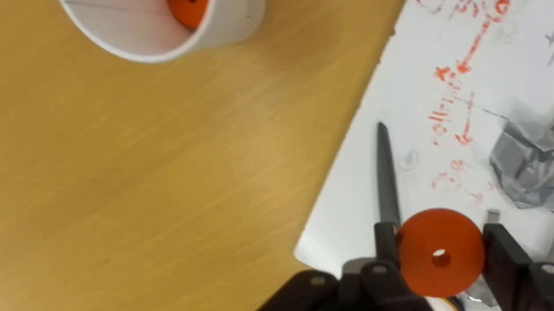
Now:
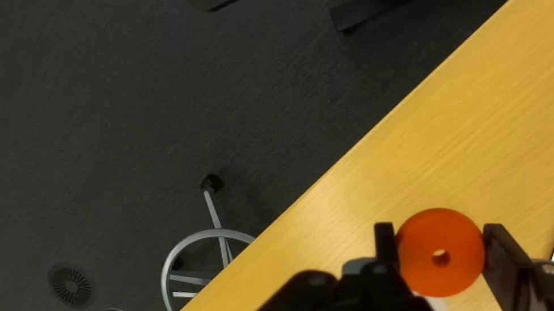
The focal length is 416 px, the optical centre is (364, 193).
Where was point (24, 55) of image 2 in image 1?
out of view
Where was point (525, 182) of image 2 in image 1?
out of view
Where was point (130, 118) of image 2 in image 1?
out of view
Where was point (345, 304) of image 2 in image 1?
on the gripper
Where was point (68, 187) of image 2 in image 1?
out of view
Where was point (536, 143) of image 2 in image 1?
out of view
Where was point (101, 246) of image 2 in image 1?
out of view
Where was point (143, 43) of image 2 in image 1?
out of view
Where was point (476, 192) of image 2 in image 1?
out of view
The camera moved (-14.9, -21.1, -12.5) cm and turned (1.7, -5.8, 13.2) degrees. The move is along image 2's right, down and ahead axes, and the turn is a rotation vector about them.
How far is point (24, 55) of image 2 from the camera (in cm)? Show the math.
In image 1: out of view, so can't triangulate
Depth by eye ≈ 155.7 cm
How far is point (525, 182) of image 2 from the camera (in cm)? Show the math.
In image 1: out of view, so can't triangulate
Depth by eye ≈ 39.3 cm
